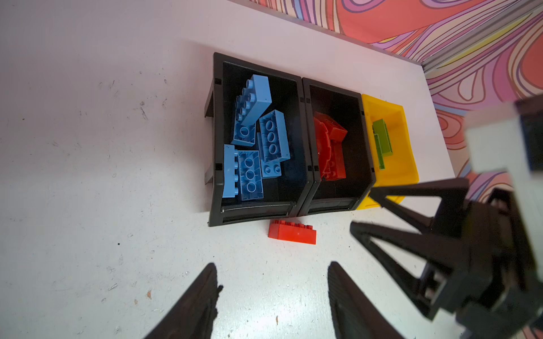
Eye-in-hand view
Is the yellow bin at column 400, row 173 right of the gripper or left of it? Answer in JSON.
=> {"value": "right"}
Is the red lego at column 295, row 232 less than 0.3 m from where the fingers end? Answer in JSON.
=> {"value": true}
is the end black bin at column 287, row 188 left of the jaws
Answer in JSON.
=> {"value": false}
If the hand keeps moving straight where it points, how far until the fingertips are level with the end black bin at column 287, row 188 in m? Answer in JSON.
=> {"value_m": 0.166}
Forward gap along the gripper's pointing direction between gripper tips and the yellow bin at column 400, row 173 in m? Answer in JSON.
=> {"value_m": 0.268}
